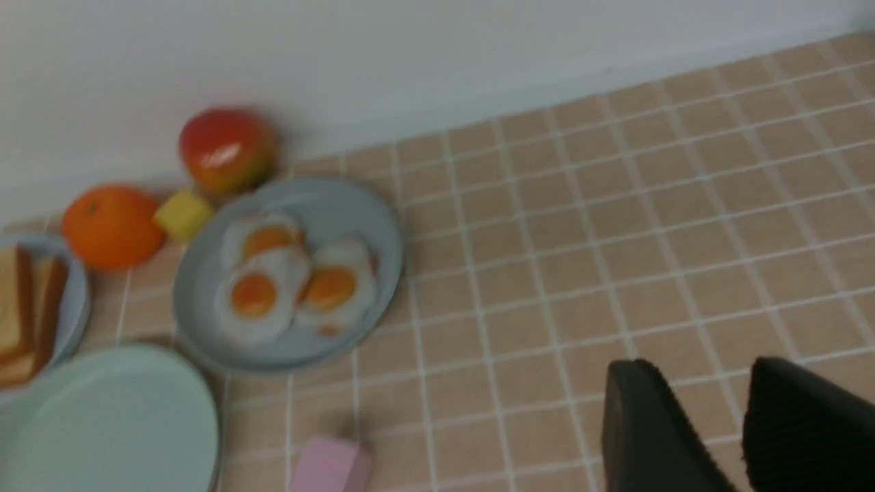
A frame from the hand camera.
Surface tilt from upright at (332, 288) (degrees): 89
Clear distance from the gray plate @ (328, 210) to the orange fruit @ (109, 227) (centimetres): 3.3
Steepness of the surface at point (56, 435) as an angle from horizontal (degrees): 10
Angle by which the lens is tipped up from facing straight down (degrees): 36
